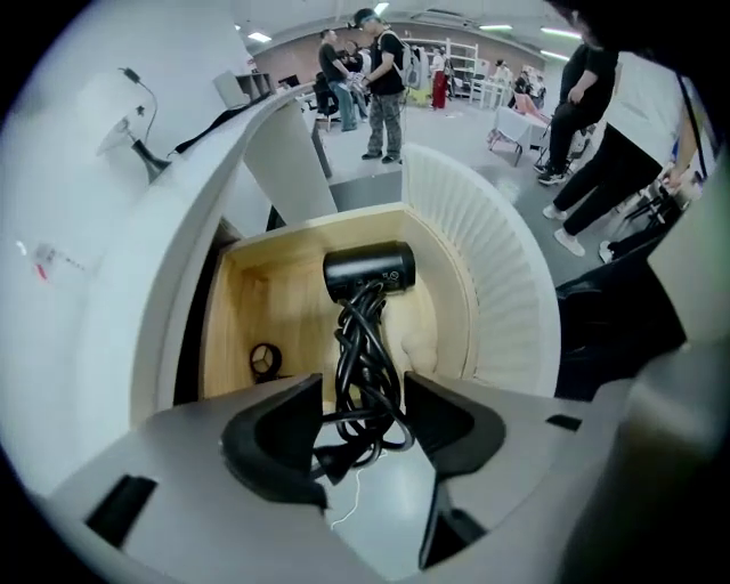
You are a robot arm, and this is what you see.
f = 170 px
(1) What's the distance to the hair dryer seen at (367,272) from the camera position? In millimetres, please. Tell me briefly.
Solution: Looking through the camera, the hair dryer seen at (367,272) is about 217 millimetres away.
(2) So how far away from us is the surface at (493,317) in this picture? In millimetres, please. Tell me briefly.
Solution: The z-distance from the camera to the surface at (493,317) is 127 millimetres.
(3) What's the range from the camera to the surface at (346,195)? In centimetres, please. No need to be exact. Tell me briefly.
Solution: The distance from the camera to the surface at (346,195) is 119 centimetres.
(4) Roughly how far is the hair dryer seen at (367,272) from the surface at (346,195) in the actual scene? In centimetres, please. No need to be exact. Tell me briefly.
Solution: From the hair dryer seen at (367,272) to the surface at (346,195) it is 121 centimetres.
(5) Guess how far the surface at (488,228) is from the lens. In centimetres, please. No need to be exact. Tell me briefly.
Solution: Measured from the camera, the surface at (488,228) is 12 centimetres away.
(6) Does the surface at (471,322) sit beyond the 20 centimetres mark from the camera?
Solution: No
